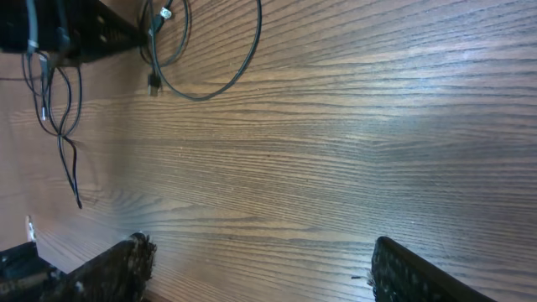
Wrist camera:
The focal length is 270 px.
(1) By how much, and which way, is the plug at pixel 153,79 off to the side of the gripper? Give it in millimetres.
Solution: 159 to the left
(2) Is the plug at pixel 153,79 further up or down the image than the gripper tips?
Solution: up
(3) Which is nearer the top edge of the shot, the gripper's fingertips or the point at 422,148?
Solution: the point at 422,148
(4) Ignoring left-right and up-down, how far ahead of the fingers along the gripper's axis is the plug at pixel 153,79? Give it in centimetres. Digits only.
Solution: 31.2
